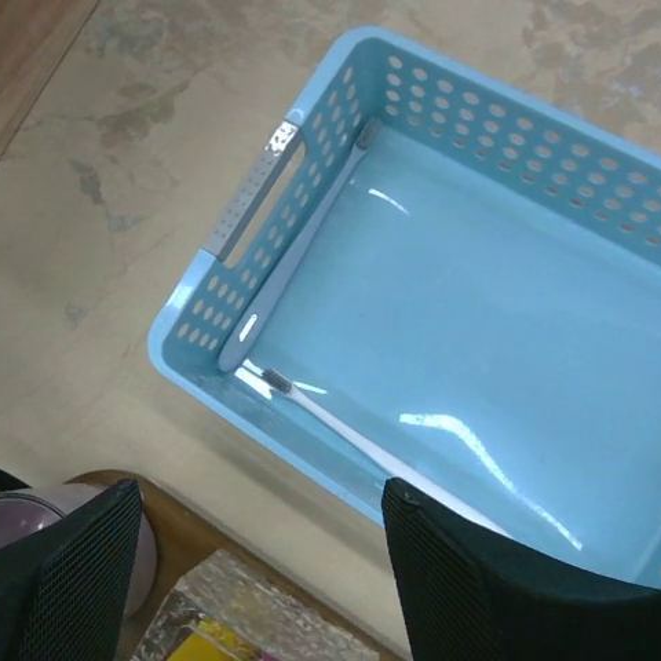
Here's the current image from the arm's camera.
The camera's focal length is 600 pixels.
distance, fingertips to the perforated blue plastic basket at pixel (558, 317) - 268 mm
